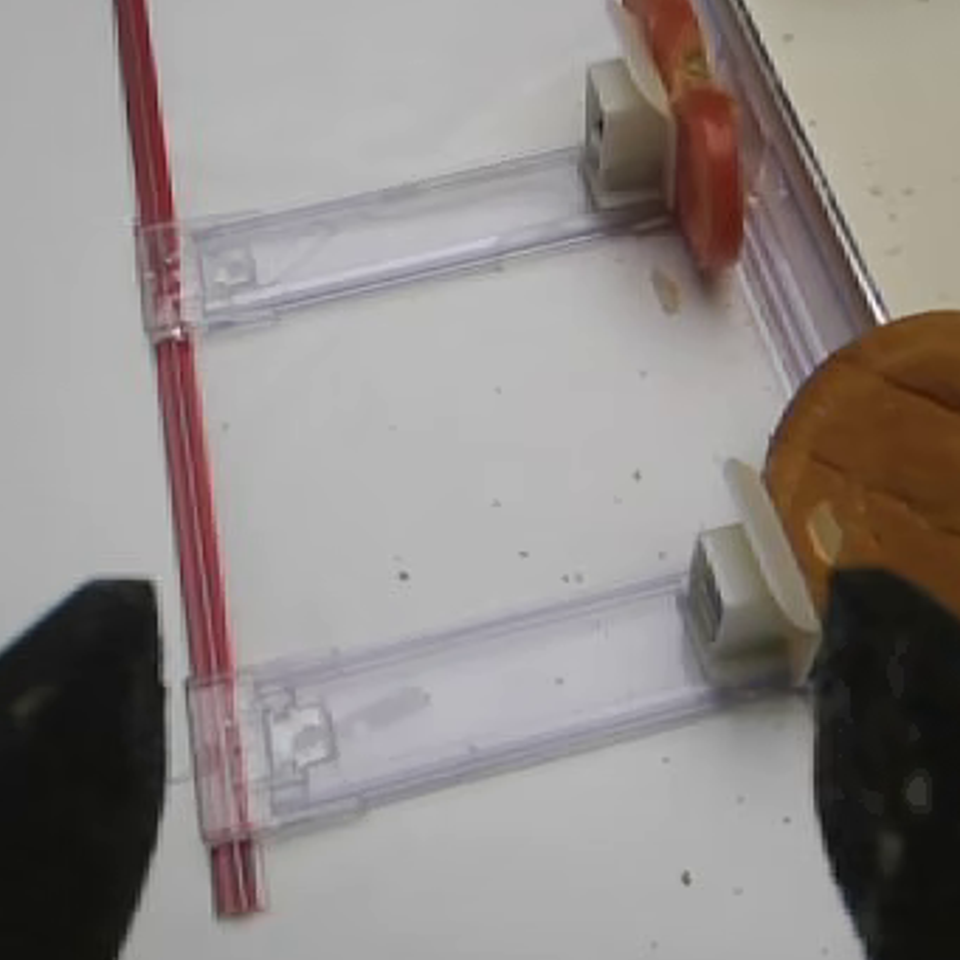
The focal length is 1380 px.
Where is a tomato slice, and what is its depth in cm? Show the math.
Location: (708, 156)
Edges: (698, 89), (715, 268)
Apparent size = sqrt((715 - 698)^2 + (268 - 89)^2) = 180 px
Physical size: about 4.6 cm
Distance = focal length * physical size / apparent size = 1380 * 4.6 / 180 = 35.3 cm
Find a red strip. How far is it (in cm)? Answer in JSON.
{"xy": [237, 882], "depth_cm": 31.1}
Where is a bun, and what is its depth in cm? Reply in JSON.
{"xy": [958, 451], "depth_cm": 29.5}
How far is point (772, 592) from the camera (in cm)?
29.2
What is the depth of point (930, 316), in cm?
31.2
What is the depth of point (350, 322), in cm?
38.8
